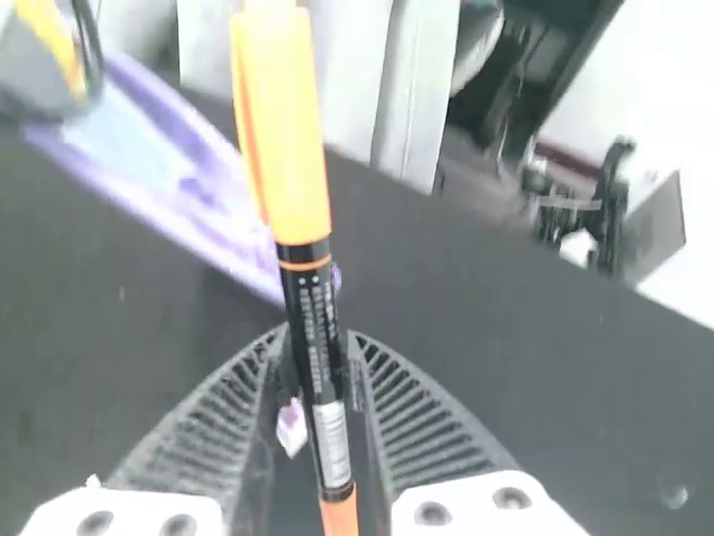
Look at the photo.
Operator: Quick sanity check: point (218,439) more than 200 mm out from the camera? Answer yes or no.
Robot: No
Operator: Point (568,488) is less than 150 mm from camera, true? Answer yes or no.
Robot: No
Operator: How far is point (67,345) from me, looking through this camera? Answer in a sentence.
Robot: The z-distance from the camera to point (67,345) is 311 mm.
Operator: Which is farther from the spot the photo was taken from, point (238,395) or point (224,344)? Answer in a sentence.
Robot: Of point (238,395) and point (224,344), the camera is farther from point (224,344).
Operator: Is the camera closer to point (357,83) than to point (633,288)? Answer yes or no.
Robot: No
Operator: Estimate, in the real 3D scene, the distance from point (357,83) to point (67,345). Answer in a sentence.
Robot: The actual distance between point (357,83) and point (67,345) is close to 450 mm.
